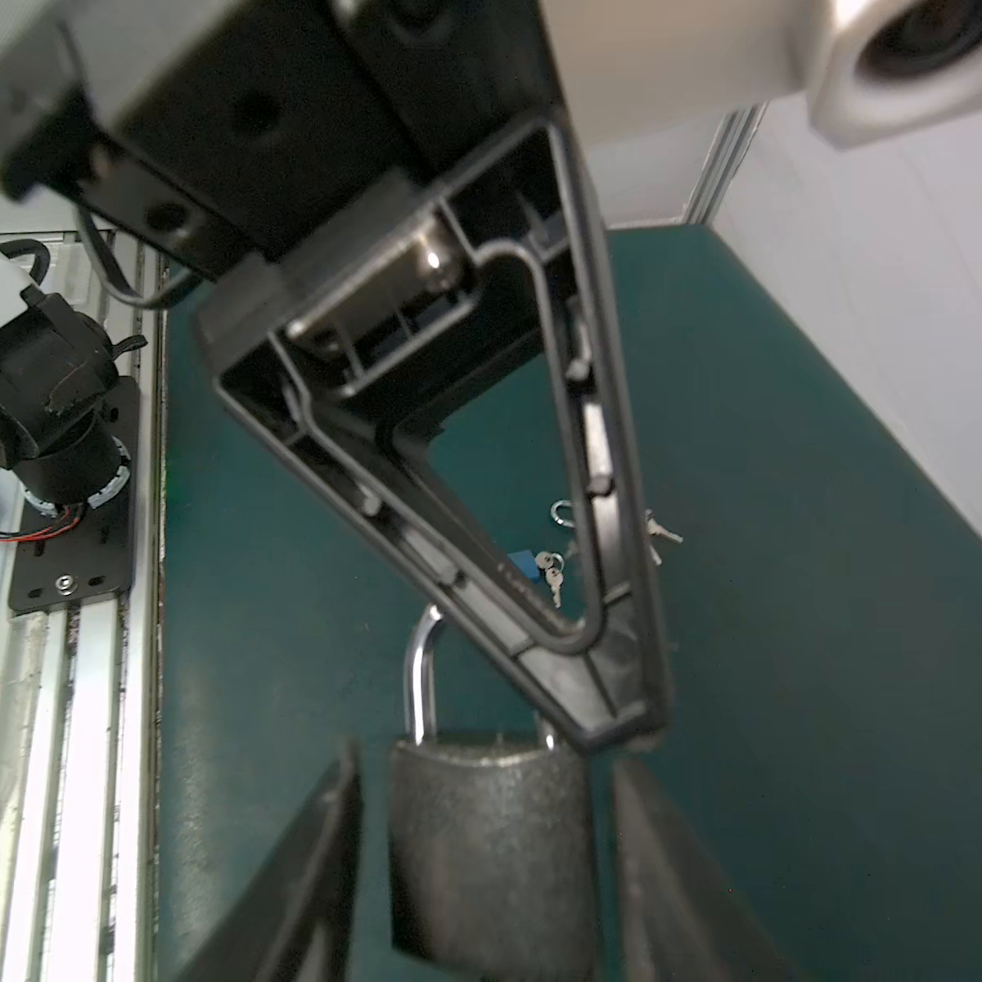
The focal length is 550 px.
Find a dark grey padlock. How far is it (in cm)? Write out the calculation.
Pixel: (489, 849)
Opposite edges: (389, 794), (590, 794)
Span in the image = 590 - 389 = 201 px
True span ~ 3.1 cm
Depth = focal length * true span / span in the image = 550 * 3.1 / 201 = 8.5 cm
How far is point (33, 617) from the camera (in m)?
0.366
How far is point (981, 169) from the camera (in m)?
0.501
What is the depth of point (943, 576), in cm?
50.1
